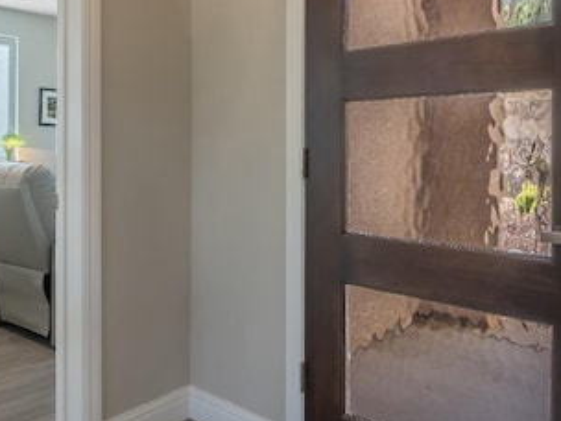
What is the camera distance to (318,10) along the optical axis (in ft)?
6.23

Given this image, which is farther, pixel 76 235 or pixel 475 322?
pixel 76 235

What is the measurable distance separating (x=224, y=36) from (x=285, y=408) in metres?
1.46

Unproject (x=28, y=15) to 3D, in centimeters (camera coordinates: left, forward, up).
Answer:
(320, 659, 246)

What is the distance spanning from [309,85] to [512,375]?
1093mm

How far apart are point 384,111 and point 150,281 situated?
116cm

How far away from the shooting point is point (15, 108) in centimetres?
659

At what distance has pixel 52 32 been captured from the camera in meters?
6.96

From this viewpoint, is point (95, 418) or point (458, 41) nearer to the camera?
point (458, 41)

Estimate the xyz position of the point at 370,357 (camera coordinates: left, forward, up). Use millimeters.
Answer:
(-292, 1940, -483)

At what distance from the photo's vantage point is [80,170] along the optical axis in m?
1.97

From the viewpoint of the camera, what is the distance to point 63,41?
195cm

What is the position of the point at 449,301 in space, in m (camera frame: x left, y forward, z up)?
(-0.49, 1.72, -0.26)

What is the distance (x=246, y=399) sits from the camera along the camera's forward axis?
7.47 ft

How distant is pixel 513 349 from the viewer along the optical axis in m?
1.63

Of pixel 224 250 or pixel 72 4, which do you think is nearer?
pixel 72 4

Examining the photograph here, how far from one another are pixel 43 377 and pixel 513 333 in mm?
2257

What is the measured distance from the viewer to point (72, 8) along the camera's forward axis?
1.92 meters

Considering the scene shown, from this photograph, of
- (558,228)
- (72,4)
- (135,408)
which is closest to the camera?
(558,228)

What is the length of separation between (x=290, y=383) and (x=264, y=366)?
15 cm

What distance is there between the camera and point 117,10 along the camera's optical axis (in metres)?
2.01

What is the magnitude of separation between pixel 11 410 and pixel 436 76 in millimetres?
2251

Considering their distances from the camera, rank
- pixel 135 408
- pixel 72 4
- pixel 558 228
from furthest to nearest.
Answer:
pixel 135 408
pixel 72 4
pixel 558 228
